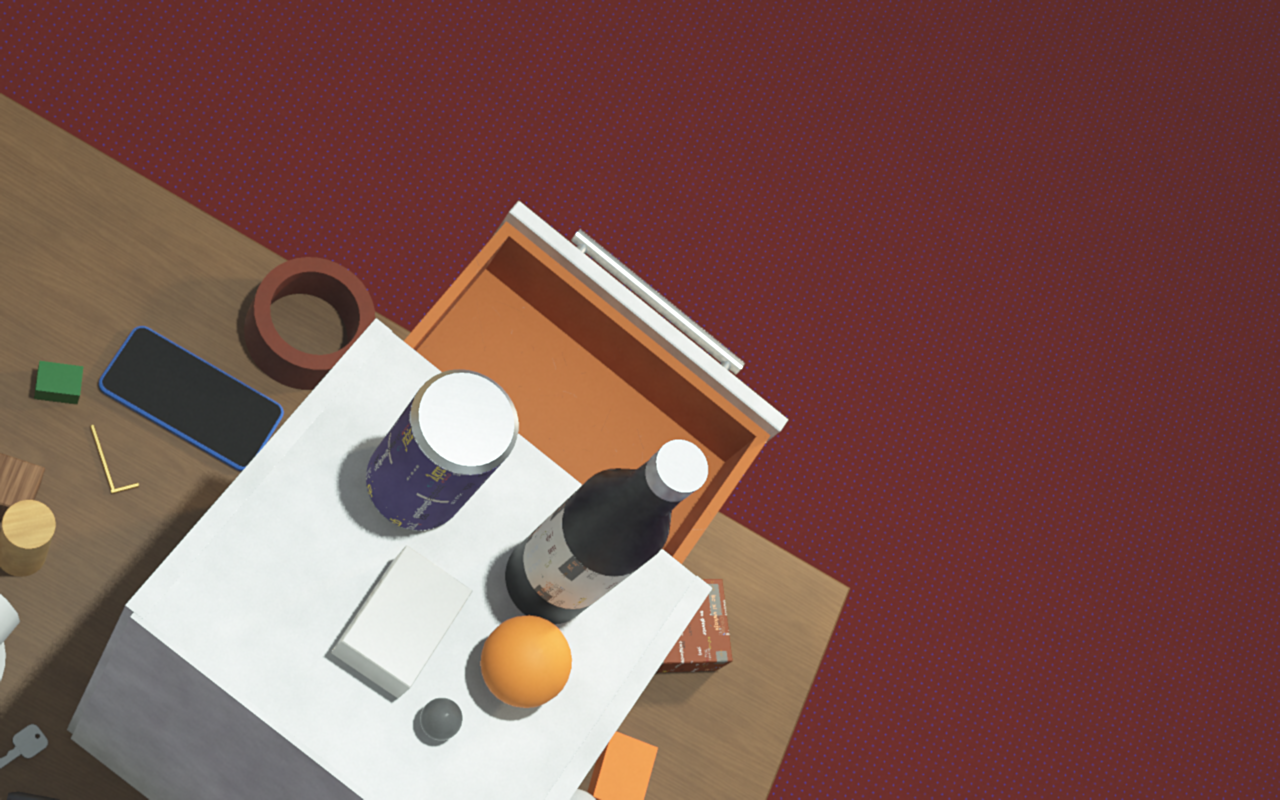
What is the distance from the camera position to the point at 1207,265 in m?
3.252

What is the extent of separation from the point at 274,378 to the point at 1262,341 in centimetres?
212.3

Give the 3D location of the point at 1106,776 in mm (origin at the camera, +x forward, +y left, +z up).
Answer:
(2821, -691, -557)

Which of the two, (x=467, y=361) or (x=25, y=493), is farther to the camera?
(x=25, y=493)

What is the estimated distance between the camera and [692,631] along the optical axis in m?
1.633

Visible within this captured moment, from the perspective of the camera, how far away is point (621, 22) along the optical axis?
2990 millimetres

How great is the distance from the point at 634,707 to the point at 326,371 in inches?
15.23

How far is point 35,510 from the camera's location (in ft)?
4.683

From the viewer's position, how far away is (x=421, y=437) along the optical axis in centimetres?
110.9

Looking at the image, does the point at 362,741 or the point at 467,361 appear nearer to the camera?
the point at 362,741

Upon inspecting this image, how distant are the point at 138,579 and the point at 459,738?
0.448 metres

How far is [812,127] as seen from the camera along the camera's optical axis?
305.2 centimetres

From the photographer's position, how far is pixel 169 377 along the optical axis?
5.168ft

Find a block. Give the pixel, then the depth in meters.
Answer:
(58, 382), 1.527 meters

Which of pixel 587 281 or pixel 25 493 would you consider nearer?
pixel 587 281

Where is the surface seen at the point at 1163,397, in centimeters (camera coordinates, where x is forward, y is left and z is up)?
(311.5, -85.6, 0.4)

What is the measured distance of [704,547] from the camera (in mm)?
1707

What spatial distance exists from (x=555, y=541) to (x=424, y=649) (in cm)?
10.7
